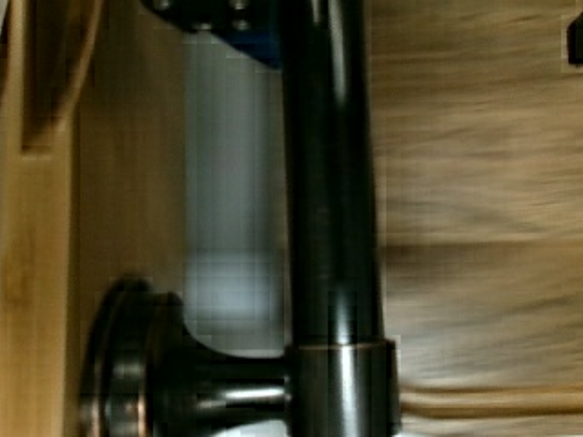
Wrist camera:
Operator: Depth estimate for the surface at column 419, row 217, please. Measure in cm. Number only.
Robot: 20.2
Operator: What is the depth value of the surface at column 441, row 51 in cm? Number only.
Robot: 21.1
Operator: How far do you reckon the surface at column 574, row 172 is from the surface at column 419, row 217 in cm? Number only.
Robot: 5.9
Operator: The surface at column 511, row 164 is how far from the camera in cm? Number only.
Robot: 20.3
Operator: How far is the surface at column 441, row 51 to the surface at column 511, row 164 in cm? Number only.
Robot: 5.0
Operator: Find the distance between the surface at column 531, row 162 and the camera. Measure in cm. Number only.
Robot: 20.3
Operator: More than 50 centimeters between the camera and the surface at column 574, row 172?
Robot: No
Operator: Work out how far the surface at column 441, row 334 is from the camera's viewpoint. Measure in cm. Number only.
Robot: 19.7
